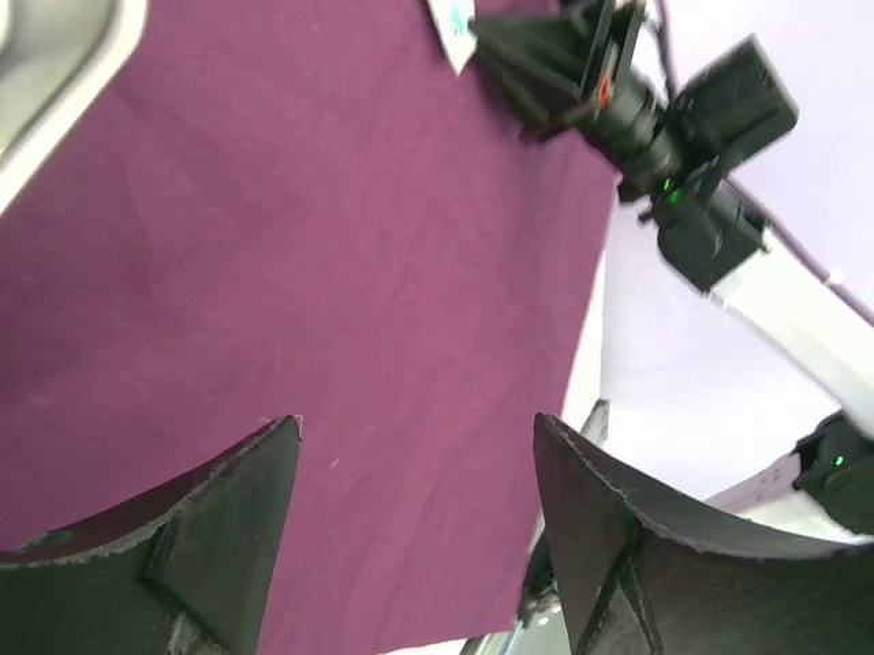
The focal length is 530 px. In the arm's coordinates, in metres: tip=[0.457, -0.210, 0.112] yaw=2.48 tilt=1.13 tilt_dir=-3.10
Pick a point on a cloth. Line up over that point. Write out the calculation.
Cloth: at (292, 219)
Where the gripper would land: (197, 367)
Error right in the picture ~ 0.051 m
Error up in the picture ~ 0.054 m
Picture right, in the arm's axes = (cos(yaw), sin(yaw)) = (cos(2.48), sin(2.48)) = (-0.789, 0.614)
Picture up, in the arm's axes = (-sin(yaw), cos(yaw)) = (-0.614, -0.789)
Move = error right * picture right + error up * picture up = 0.051 * (-0.789, 0.614) + 0.054 * (-0.614, -0.789) = (-0.073, -0.011) m
Goal = tip + move = (0.457, -0.210) + (-0.073, -0.011) = (0.384, -0.221) m
Length of the move = sqrt((-0.073)**2 + (-0.011)**2) = 0.074 m
Lined up before the move (within 0.02 m)? 0.074 >= 0.02, so no
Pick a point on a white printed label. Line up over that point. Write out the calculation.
White printed label: at (459, 48)
Where the gripper would land: (197, 367)
Error right in the picture ~ 0.188 m
Error up in the picture ~ 0.154 m
Picture right, in the arm's axes = (cos(yaw), sin(yaw)) = (cos(2.48), sin(2.48)) = (-0.789, 0.614)
Picture up, in the arm's axes = (-sin(yaw), cos(yaw)) = (-0.614, -0.789)
Move = error right * picture right + error up * picture up = 0.188 * (-0.789, 0.614) + 0.154 * (-0.614, -0.789) = (-0.243, -0.006) m
Goal = tip + move = (0.457, -0.210) + (-0.243, -0.006) = (0.214, -0.216) m
Length of the move = sqrt((-0.243)**2 + (-0.006)**2) = 0.243 m
Lined up before the move (within 0.02 m)? 0.243 >= 0.02, so no
